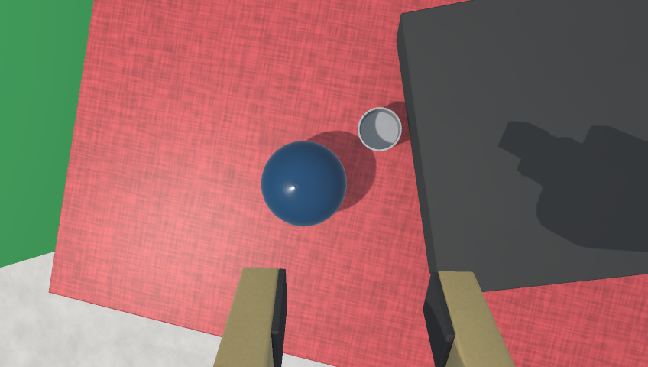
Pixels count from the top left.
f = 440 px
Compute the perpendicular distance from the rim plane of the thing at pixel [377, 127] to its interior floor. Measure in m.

0.022

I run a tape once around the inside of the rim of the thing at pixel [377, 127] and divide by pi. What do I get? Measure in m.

0.031

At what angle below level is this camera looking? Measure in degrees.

82

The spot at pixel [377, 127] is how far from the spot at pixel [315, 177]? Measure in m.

0.081

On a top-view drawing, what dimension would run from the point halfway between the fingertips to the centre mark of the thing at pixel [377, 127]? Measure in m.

0.056

